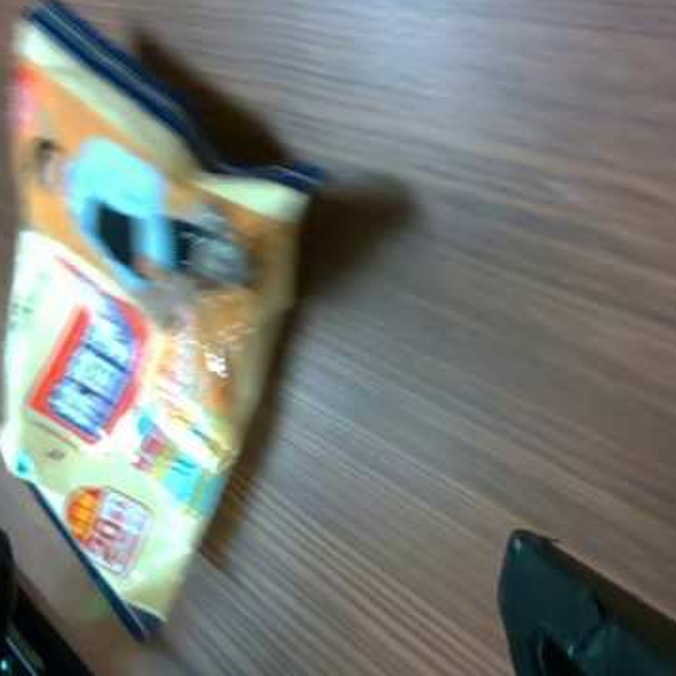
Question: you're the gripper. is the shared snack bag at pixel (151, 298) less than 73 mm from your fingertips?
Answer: Nope.

